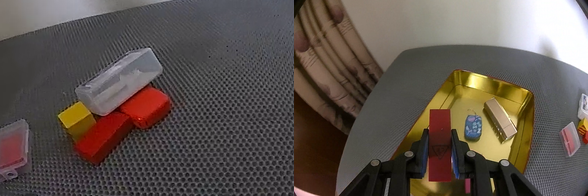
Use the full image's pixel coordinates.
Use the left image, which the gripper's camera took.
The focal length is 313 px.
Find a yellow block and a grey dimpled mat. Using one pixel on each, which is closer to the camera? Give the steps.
Yellow block: at (76, 116), depth ≈ 32.9 cm
Grey dimpled mat: at (285, 119), depth ≈ 29.3 cm
Comparison: 29.3 < 32.9
Answer: grey dimpled mat
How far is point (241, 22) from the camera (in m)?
0.440
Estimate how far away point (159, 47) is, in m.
0.453
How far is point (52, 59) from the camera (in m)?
0.530
